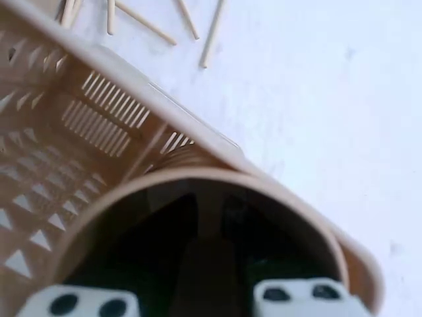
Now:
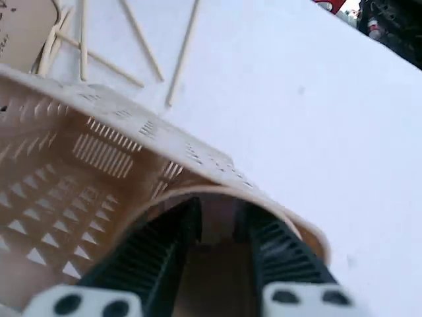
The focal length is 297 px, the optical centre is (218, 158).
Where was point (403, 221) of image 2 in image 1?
out of view
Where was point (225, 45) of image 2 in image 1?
out of view
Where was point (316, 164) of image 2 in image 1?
[390, 126]
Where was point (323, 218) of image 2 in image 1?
[392, 191]
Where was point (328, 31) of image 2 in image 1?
out of view
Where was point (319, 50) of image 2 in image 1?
out of view
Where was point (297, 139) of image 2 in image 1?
[370, 92]
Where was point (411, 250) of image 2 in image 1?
out of view
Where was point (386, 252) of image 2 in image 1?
out of view
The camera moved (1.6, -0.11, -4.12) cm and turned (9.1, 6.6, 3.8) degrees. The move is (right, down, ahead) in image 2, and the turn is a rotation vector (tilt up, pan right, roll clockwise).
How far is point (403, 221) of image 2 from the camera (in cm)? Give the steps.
Same point in image 1: out of view, so can't triangulate
Estimated depth ≈ 37.3 cm
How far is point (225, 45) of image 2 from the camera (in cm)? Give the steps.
Same point in image 1: out of view, so can't triangulate
Estimated depth ≈ 34.0 cm
